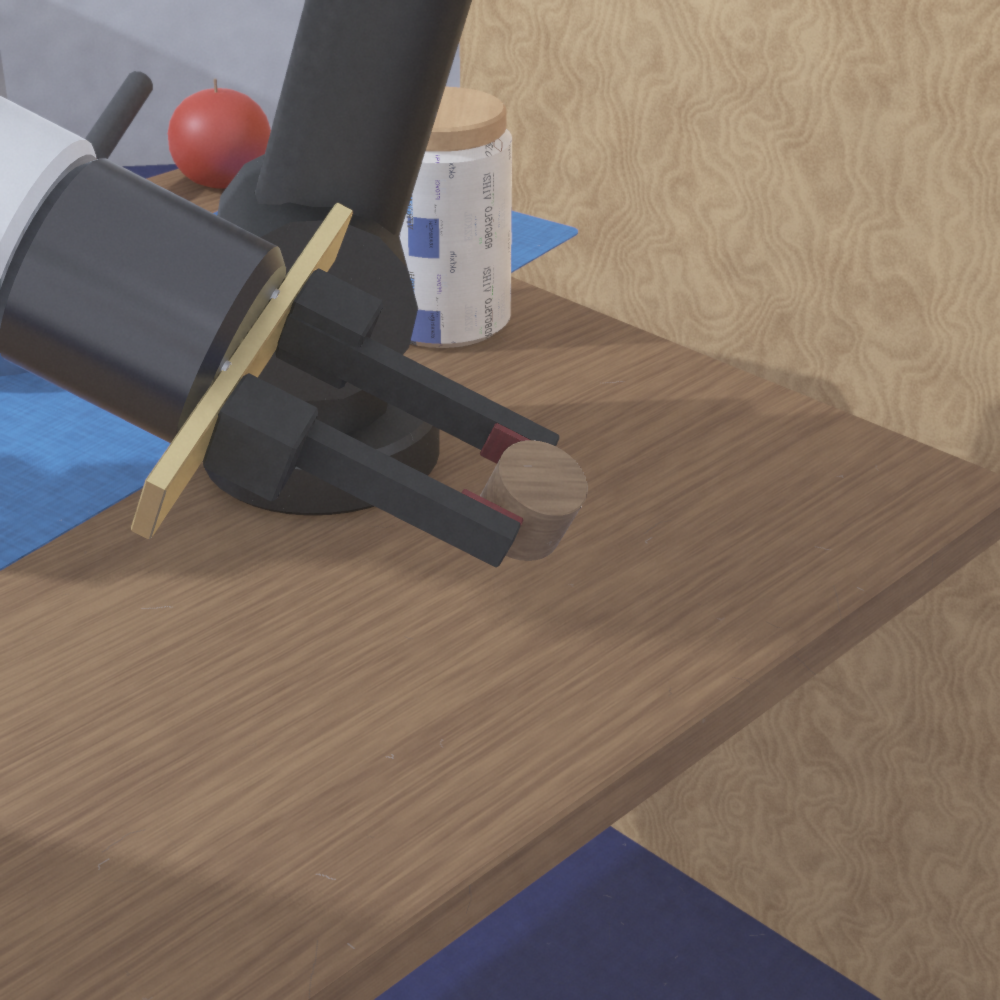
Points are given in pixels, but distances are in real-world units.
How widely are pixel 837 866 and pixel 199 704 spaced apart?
979 mm

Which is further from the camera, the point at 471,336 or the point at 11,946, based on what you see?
the point at 471,336

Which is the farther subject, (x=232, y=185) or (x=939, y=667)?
(x=939, y=667)

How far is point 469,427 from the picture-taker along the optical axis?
0.50 meters

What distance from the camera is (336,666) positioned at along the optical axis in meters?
0.80

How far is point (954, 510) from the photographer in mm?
926

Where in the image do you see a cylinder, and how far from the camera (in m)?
[537,495], 0.474 m

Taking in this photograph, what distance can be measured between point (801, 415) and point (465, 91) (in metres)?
0.29

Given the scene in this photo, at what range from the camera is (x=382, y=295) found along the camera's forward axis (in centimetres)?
86.3

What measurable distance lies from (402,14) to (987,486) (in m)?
0.41

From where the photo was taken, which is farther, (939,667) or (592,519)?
(939,667)

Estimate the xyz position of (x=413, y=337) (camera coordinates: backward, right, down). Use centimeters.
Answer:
(-108.2, -5.5, -10.3)

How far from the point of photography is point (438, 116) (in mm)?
1030

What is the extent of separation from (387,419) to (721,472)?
0.624ft

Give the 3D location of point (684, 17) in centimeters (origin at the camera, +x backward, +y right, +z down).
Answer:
(-136.1, 14.7, -38.5)

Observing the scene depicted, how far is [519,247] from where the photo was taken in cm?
122.8

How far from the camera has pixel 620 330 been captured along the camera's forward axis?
111.5 centimetres

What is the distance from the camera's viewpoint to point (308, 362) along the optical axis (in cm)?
50.1
